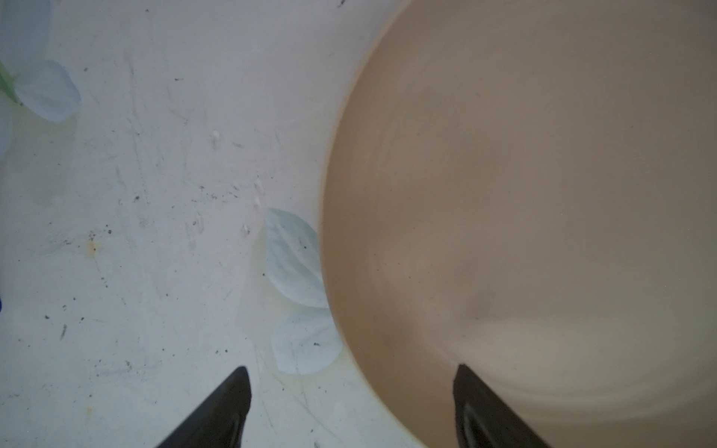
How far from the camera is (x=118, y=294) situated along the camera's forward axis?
14.9 centimetres

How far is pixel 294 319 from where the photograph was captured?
0.13 meters

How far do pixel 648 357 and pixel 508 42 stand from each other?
13.7 centimetres

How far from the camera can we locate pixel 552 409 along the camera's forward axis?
11.5 cm

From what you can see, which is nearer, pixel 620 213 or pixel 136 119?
pixel 620 213

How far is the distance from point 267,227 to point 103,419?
0.17m

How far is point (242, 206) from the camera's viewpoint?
0.429 ft

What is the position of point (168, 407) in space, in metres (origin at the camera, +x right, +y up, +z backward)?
(-0.112, -0.097, -0.153)

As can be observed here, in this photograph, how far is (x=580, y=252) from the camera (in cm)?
10.6

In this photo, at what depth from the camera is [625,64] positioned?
9.6cm

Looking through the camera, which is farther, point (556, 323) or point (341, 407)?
point (341, 407)

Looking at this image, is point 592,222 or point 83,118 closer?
point 592,222

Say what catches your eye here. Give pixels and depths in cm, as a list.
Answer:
- cream plate (524,194): 10.7 cm

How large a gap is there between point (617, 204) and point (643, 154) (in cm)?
1.9

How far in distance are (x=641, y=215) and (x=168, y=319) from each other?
0.766 feet

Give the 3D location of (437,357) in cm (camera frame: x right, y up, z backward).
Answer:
(4.2, -5.5, -12.3)

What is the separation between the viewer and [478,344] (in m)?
0.12

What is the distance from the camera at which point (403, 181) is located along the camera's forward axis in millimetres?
116
